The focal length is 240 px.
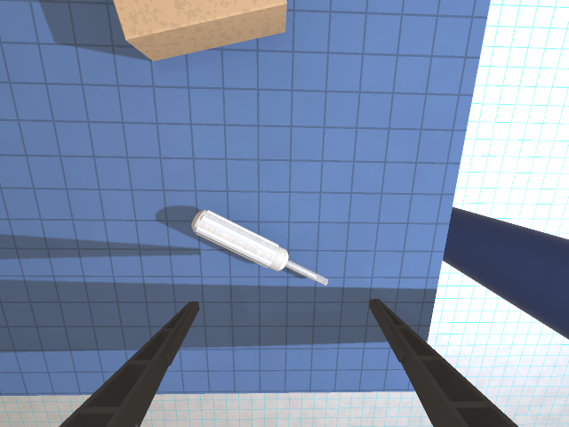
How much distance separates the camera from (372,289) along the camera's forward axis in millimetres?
187

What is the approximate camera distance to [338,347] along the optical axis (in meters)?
0.199

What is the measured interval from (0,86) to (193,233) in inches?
5.81

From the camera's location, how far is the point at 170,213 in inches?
6.65

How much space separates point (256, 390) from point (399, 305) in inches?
5.67

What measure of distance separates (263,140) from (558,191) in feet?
4.020

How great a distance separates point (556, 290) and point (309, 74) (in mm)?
285

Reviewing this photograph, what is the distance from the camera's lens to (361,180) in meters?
0.167

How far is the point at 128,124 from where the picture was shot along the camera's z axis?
0.507ft

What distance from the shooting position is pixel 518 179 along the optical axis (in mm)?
840

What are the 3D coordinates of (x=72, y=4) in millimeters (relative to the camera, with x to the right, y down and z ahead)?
(-125, -123, 139)

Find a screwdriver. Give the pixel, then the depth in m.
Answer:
(247, 244), 0.158 m

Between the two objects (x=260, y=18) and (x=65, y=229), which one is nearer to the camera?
(x=260, y=18)

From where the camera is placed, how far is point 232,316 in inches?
7.46

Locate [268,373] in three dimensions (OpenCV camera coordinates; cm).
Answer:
(-1.3, 13.7, 20.3)

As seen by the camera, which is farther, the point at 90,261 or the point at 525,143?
the point at 525,143

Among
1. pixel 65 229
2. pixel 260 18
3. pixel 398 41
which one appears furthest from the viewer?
pixel 65 229

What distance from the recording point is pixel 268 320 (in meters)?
0.191
